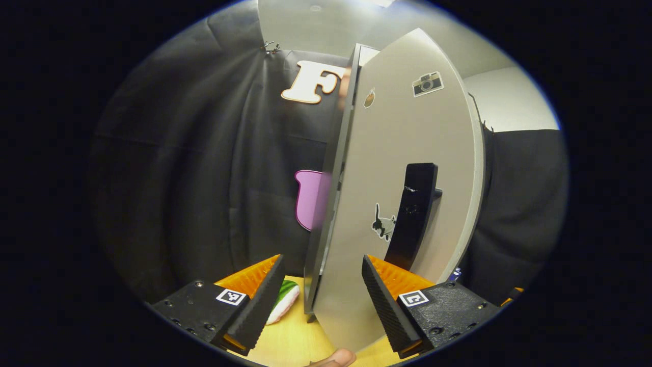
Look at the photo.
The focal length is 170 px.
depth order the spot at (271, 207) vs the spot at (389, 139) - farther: the spot at (271, 207)
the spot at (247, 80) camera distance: 52.5 cm
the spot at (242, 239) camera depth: 63.3 cm
